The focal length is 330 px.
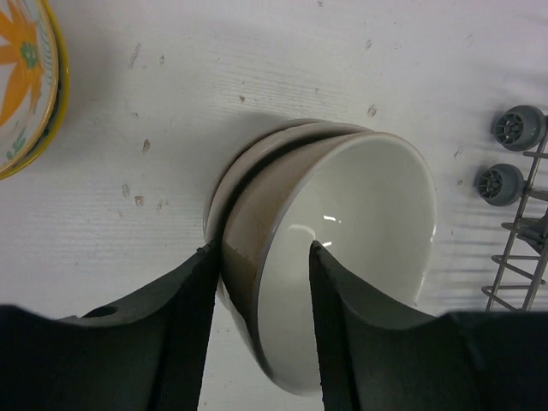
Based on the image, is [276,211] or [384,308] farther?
[276,211]

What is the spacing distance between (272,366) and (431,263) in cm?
21.5

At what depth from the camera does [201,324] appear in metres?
0.117

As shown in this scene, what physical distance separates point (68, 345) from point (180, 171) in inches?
7.52

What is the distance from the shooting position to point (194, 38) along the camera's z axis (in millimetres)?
208

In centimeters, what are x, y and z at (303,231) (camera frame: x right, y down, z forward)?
(1.5, 1.5, 21.3)

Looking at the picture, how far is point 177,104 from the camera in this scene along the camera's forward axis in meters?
0.216

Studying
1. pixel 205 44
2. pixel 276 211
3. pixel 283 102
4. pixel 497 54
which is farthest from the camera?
pixel 497 54

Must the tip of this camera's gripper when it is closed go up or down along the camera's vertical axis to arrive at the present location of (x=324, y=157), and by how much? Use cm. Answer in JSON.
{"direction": "up", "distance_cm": 4.4}

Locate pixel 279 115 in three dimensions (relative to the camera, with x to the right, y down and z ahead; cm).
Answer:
(0.0, -6.5, 23.4)

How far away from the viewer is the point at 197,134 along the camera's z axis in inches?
8.84

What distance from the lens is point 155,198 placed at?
0.754 ft

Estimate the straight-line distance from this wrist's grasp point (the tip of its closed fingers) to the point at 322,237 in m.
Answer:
0.077

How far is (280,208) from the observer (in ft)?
0.378

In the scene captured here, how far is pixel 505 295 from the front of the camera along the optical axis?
1.043 ft

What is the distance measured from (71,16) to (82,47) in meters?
0.016

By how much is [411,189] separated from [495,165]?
0.162 metres

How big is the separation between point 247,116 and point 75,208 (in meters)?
0.130

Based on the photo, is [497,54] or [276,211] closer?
[276,211]

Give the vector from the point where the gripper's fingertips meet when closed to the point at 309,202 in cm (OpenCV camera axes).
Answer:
(2.7, -2.8, 5.8)

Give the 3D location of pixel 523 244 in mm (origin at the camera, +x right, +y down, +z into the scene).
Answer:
(229, 34, 309)

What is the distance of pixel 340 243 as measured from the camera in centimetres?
20.8

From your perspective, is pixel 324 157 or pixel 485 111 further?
pixel 485 111

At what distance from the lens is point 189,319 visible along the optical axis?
103 millimetres

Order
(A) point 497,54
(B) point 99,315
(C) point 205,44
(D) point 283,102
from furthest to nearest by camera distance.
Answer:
(A) point 497,54
(D) point 283,102
(C) point 205,44
(B) point 99,315

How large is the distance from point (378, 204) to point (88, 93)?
0.185 meters

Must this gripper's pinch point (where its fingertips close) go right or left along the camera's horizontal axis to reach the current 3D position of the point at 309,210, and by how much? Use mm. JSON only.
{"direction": "right", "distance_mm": 27}
